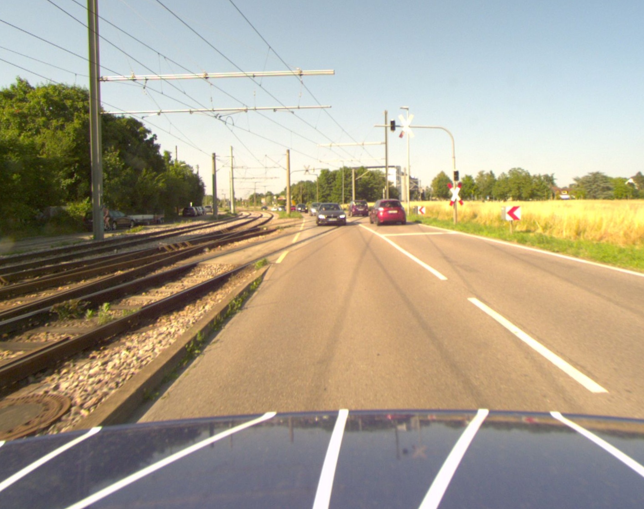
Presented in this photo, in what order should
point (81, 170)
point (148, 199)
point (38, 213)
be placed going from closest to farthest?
point (38, 213) < point (81, 170) < point (148, 199)

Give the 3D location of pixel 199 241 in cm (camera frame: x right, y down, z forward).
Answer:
(-524, -62, 1822)

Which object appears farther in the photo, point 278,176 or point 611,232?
point 278,176

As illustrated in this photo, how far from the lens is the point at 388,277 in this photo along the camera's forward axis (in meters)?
8.64

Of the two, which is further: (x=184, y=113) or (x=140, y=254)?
(x=184, y=113)

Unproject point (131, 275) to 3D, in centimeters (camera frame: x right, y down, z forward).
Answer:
(-486, 47, 1103)

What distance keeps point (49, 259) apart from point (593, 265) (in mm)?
16110

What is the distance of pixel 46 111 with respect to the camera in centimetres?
3692

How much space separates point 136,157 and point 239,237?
25291 mm

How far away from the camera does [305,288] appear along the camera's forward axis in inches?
316

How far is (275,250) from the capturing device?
1415cm

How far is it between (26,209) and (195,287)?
24595 millimetres

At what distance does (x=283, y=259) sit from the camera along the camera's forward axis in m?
11.7

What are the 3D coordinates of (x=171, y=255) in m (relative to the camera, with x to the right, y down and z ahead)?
(-5.29, -0.04, 15.04)

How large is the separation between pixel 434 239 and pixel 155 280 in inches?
398

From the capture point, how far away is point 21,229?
25.3 m

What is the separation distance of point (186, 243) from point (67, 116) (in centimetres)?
3445

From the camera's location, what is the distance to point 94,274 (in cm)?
1086

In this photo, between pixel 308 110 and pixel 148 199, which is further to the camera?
pixel 148 199

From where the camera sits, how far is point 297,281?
8649 mm

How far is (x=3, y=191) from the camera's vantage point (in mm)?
24742

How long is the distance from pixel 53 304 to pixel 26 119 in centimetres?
3556

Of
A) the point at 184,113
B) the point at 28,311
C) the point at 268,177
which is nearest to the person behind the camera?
the point at 28,311
